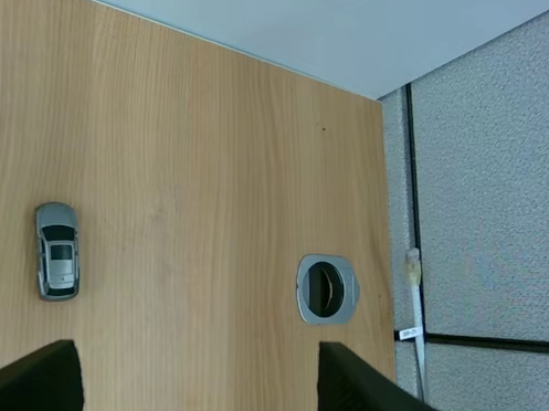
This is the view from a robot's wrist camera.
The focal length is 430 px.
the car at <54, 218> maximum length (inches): 2.6
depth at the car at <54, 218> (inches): 11.5
